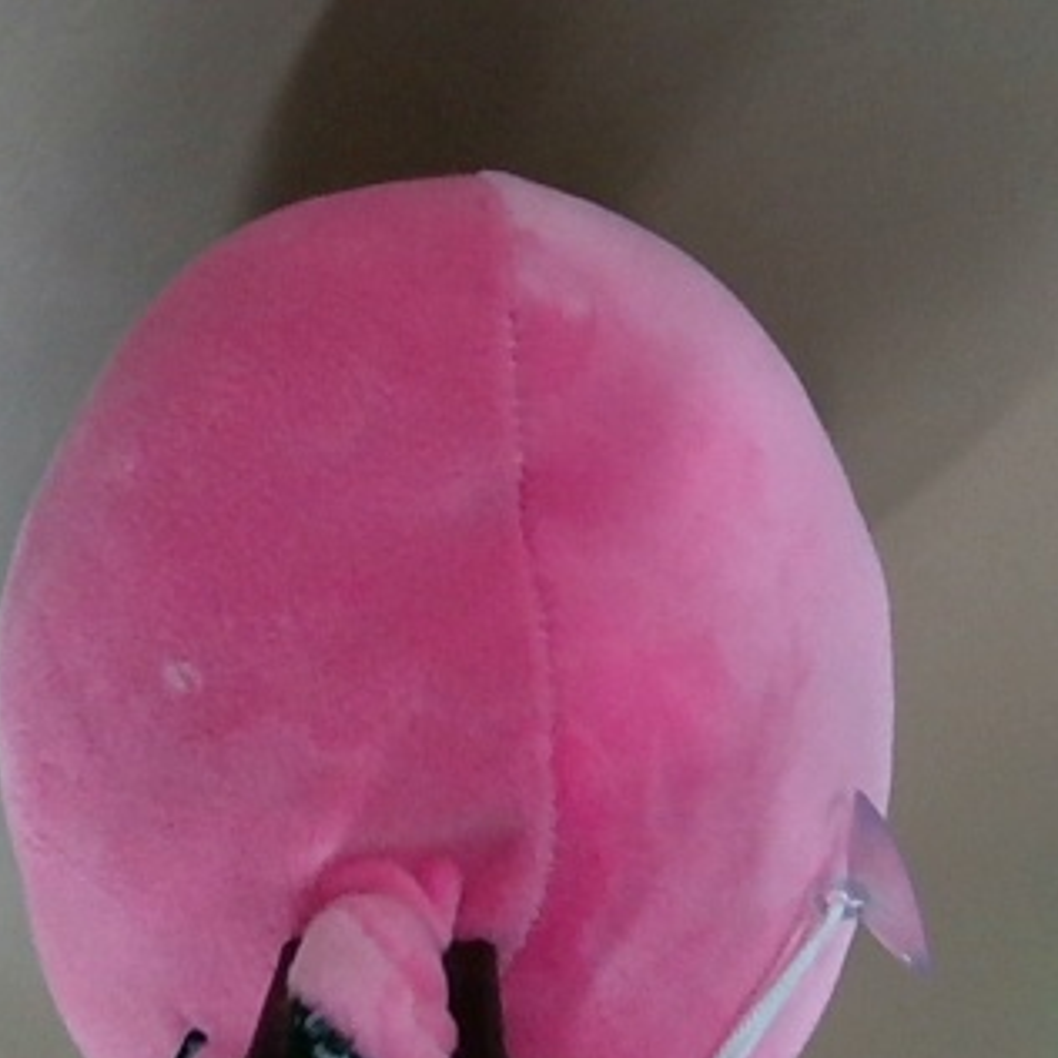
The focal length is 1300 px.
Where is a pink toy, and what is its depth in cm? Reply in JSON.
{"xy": [443, 614], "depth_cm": 16.7}
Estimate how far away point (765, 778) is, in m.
0.176
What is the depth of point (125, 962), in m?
0.169
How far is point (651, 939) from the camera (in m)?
0.164
